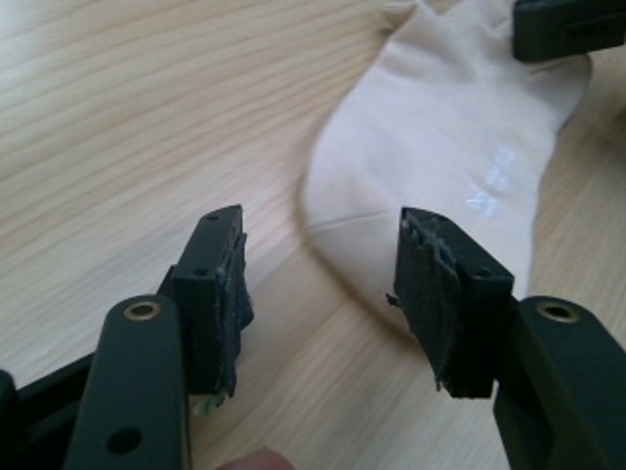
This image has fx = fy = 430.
camera range to the flat sock near (x=441, y=147) (centimetres):
16.4
the point at (x=568, y=47) depth value (centimetres):
18.6
the point at (x=505, y=222) distance to camera (centimetres):
15.2
the point at (x=169, y=333)/the point at (x=118, y=281) closer to camera:
point at (x=169, y=333)
viewer distance to the point at (x=578, y=345) (centimetres):
6.4
the point at (x=562, y=161) camera distance (centimetres):
19.4
camera-to-point at (x=574, y=134) distance (centimetres):
20.7
